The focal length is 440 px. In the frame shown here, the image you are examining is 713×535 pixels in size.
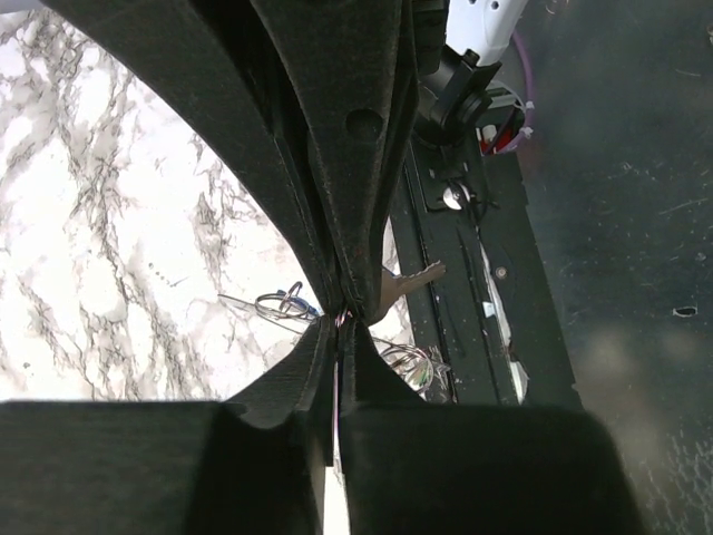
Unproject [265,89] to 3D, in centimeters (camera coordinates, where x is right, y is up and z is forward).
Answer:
(-1.8, 3.6, 8.4)

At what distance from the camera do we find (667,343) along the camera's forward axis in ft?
1.495

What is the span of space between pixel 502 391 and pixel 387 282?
341 millimetres

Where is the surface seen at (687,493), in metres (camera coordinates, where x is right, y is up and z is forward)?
(0.323, -0.217, 0.426)

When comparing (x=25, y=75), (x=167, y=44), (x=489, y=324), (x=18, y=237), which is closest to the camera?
(x=167, y=44)

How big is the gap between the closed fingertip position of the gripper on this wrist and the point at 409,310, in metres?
0.328

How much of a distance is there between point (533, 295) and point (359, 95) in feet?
1.427

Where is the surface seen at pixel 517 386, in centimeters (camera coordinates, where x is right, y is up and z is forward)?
(16.3, -11.7, 45.1)

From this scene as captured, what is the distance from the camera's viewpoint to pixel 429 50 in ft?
0.401

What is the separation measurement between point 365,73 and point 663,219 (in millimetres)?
531

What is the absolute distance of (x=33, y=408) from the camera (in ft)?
0.112

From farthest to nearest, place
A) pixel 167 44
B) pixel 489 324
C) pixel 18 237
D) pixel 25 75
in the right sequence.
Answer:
pixel 25 75, pixel 18 237, pixel 489 324, pixel 167 44

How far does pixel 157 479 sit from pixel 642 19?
2.318 feet

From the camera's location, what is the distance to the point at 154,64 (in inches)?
2.92

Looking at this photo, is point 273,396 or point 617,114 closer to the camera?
point 273,396

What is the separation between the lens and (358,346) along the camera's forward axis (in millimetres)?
115

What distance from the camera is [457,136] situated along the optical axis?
471 mm

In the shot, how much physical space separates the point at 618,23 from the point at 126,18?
65.1 cm

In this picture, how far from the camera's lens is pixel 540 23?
0.539 meters

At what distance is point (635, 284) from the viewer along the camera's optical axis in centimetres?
47.0

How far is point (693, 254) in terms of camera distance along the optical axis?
475mm

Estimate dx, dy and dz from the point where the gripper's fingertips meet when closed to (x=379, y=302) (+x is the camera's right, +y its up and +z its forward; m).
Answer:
(0.013, 0.009, 0.002)

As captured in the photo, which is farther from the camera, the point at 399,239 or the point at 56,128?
the point at 56,128

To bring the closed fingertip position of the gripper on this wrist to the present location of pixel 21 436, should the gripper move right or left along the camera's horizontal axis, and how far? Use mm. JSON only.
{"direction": "left", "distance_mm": 19}

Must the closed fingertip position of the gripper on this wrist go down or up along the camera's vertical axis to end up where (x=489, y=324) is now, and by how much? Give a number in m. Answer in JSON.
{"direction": "down", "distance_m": 0.037}

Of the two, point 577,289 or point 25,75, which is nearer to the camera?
point 577,289

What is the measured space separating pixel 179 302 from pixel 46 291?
0.154m
